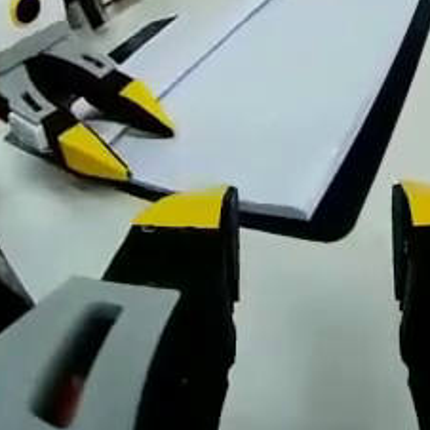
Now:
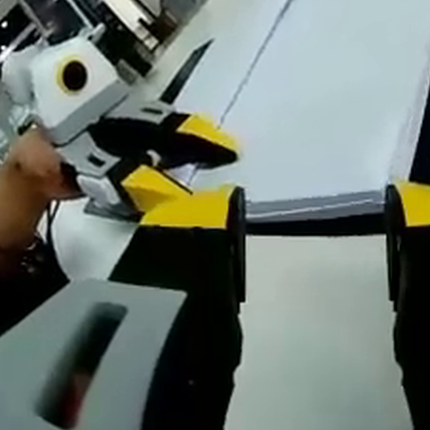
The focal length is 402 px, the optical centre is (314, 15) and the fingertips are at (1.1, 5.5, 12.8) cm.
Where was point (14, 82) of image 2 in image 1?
out of view
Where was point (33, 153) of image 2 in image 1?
out of view
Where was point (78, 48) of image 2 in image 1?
out of view
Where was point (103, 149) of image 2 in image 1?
[39, 90]
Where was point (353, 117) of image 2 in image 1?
[291, 134]
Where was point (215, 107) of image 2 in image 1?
[159, 80]
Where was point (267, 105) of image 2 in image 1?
[211, 98]
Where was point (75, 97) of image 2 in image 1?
[22, 29]
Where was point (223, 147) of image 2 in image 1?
[161, 122]
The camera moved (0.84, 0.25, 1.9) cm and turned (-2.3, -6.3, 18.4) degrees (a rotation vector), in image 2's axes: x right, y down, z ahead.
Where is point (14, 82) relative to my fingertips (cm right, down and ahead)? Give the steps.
Same point in image 1: out of view, so can't triangulate
Depth by eye ≈ 21.4 cm
Right of the camera ≈ -20.4 cm
Down from the camera ≈ 4.6 cm
From the fingertips = (right, down, depth) - fingertips = (-20.4, 4.6, 21.4) - (1.1, 5.5, 12.8) = (-21.5, -0.9, 8.6) cm
Would closing now pinch that exact spot? no
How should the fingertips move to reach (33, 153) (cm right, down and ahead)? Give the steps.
Same point in image 1: out of view, so can't triangulate
Depth by eye ≈ 24.3 cm
Right of the camera ≈ -21.9 cm
Down from the camera ≈ 10.8 cm
From the fingertips = (right, down, depth) - fingertips = (-21.9, 10.8, 24.3) - (1.1, 5.5, 12.8) = (-23.0, 5.3, 11.5) cm
Would closing now pinch that exact spot? no
